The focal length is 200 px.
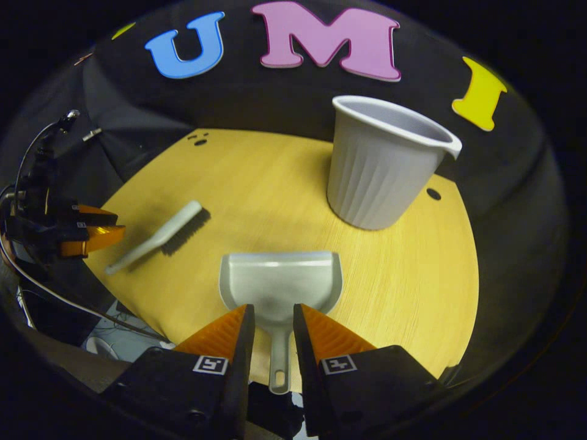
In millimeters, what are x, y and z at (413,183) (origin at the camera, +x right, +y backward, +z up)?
(180, -249, 62)

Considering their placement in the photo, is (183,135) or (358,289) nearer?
(358,289)

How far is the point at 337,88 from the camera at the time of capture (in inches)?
15.81

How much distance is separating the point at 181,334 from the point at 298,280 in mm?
214

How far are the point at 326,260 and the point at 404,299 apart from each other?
6.48 inches

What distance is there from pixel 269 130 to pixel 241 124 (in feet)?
0.356

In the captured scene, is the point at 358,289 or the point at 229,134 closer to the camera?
the point at 358,289

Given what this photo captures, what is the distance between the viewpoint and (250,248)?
33.6 centimetres

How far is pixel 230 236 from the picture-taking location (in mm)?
351

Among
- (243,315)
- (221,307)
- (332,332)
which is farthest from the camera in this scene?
(221,307)

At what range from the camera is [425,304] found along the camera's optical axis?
0.855 feet

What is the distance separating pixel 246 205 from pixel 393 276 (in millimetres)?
329

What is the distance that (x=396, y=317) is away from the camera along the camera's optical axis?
0.825 ft

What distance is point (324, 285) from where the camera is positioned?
28.1 centimetres

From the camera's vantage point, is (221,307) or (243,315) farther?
(221,307)

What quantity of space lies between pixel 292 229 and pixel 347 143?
0.650 ft

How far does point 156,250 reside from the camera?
31.5 cm

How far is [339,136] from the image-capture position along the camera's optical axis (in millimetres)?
272

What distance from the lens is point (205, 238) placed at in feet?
1.125

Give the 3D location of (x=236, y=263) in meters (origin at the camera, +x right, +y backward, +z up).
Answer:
(-0.089, -0.292, -0.078)

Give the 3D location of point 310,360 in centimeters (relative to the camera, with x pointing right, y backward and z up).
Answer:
(1.1, -7.2, -7.8)

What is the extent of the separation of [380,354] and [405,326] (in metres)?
0.260

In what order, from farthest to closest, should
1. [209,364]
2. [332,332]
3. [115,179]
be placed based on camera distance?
[115,179] > [332,332] > [209,364]
